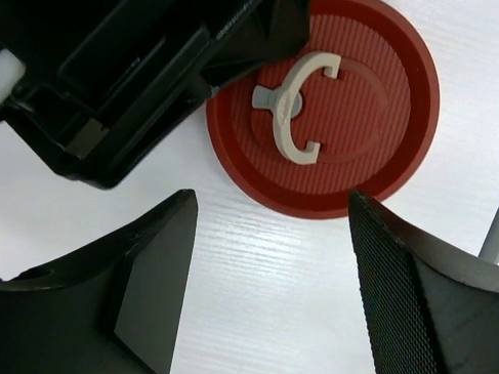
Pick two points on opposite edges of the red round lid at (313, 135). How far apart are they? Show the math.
Actual size ≈ 11.4 cm
Edges: (253, 197), (415, 31)
Size in the image = √((415 − 253)² + (197 − 31)²) = 232 px
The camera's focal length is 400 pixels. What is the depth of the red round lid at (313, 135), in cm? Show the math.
Distance from the camera = focal length × actual size / size in the image = 400 × 11.4 / 232 = 19.7 cm
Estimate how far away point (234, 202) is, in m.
0.225
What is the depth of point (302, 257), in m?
0.234
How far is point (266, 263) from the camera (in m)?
0.235
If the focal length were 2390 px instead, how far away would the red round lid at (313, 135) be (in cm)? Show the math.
Distance from the camera = focal length × actual size / size in the image = 2390 × 11.4 / 232 = 117.4 cm
